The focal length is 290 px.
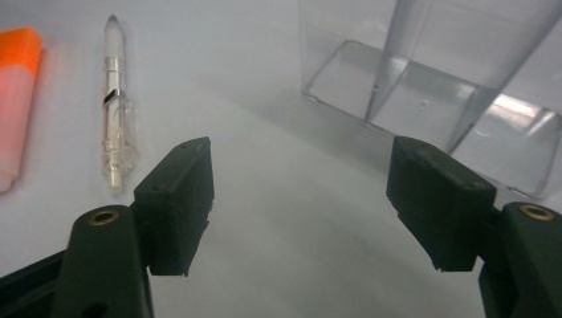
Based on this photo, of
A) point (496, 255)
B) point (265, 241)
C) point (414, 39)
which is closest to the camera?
point (496, 255)

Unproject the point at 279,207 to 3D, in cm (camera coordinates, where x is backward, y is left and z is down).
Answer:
(-13.2, 0.1, 2.2)

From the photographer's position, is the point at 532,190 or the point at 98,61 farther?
the point at 98,61

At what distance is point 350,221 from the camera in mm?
126

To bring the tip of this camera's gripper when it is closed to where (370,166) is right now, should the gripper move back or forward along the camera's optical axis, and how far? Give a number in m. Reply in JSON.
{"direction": "forward", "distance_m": 0.027}

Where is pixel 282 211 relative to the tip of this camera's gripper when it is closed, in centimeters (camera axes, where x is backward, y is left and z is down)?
(-1.8, 0.8, 1.7)

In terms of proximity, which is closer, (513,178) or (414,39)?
(513,178)

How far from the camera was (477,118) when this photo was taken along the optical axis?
15.0cm

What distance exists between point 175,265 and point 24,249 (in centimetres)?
10.5

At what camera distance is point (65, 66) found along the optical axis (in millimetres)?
192

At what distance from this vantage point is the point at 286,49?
18.7cm

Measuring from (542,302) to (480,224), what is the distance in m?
0.03

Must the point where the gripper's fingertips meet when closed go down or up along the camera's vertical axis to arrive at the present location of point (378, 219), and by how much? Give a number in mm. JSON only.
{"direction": "down", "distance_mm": 20}

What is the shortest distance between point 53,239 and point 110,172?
0.123ft

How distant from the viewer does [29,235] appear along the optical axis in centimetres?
13.2

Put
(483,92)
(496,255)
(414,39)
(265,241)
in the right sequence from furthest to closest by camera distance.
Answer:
(414,39) > (483,92) > (265,241) > (496,255)

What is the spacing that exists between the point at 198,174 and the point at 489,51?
0.19 m

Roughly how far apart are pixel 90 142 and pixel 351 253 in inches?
5.83

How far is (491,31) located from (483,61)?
31mm

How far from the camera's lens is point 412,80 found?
0.17 m

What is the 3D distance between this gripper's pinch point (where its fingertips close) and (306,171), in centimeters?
2.9

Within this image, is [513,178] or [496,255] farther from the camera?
[513,178]

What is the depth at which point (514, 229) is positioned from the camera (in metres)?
0.06

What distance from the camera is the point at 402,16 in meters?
0.20

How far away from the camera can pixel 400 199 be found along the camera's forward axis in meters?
0.09

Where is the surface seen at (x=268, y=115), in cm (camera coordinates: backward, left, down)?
(-16.0, 0.7, -2.4)

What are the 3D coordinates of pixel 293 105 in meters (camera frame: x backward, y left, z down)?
(-0.162, -0.007, -0.030)
